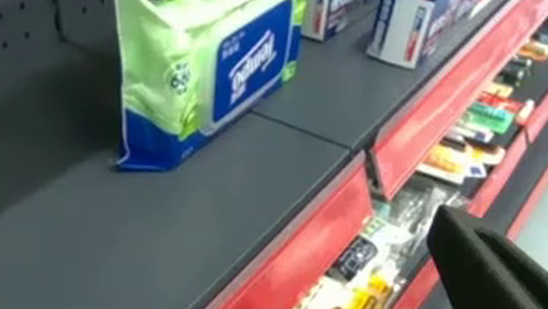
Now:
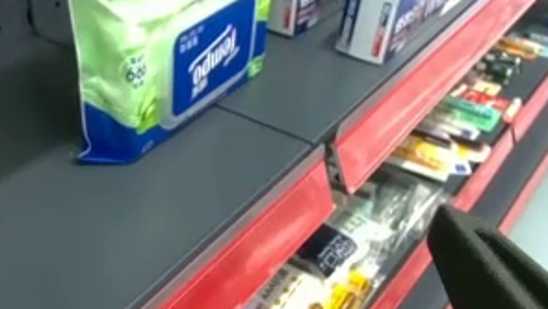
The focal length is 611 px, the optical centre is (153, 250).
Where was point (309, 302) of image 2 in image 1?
[330, 306]
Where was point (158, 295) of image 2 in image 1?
[210, 303]
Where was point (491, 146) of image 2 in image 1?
[505, 148]
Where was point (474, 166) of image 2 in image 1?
[489, 169]
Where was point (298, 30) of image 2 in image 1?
[327, 35]
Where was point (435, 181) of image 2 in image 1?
[451, 184]
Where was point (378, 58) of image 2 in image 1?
[410, 62]
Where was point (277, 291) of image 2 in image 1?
[299, 295]
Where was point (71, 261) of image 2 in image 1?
[118, 269]
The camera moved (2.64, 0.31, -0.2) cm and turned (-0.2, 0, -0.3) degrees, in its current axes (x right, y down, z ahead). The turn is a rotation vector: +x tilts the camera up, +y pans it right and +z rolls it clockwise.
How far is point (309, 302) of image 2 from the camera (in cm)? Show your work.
In image 1: (330, 306)
Lens distortion: small
Corrected for the turn = (330, 306) rotated by (0.2, 0, 0.3) degrees = (330, 305)
Shift in x = 330 - 309 = 21 px
Pixels from centre = 330 - 153 = 177 px
Depth = (focal length × move right - pixels from centre × move ahead) / shift = (611 × 2.64 - 177 × (-0.2)) / 21 = (1613.04 - (-35.4)) / 21 = 1648.44 / 21 = 78.5 cm
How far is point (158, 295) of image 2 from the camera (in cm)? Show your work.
In image 1: (210, 303)
Lens distortion: small
Corrected for the turn = (210, 303) rotated by (0.2, 0, 0.3) degrees = (210, 301)
Shift in x = 210 - 158 = 52 px
Pixels from centre = 210 - 153 = 57 px
Depth = (focal length × move right - pixels from centre × move ahead) / shift = (611 × 2.64 - 57 × (-0.2)) / 52 = (1613.04 - (-11.4)) / 52 = 1624.44 / 52 = 31.2 cm
